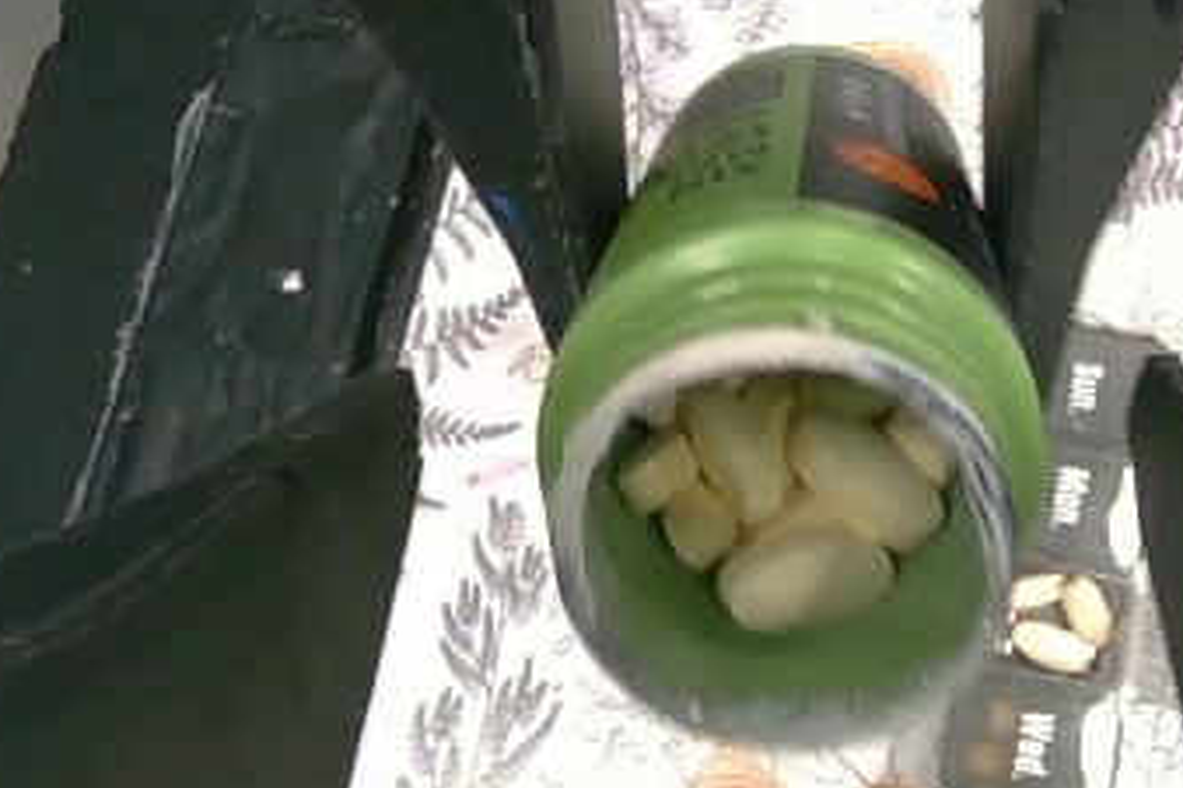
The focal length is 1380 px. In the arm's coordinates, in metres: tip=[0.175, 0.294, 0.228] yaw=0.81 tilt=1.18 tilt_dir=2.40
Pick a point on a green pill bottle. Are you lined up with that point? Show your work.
Green pill bottle: pixel (799, 236)
Where the gripper would land if lowered straight down: (776, 402)
Gap right in the image ≈ 0.004 m
Gap up in the image ≈ 0.010 m
Image right, in the arm's axes = (cos(yaw), sin(yaw)) = (cos(0.81), sin(0.81)) = (0.689, 0.724)
Image up, in the arm's axes = (-sin(yaw), cos(yaw)) = (-0.724, 0.689)
Move = gap right × image right + gap up × image up = 0.004 × (0.689, 0.724) + 0.010 × (-0.724, 0.689) = (-0.004, 0.010) m
New position = tip + move = (0.175, 0.294) + (-0.004, 0.010) = (0.171, 0.304) m
Distance to move = √((-0.004)² + 0.010²) = 0.011 m
Lined up (within 0.02 m)? 0.011 < 0.02, so yes
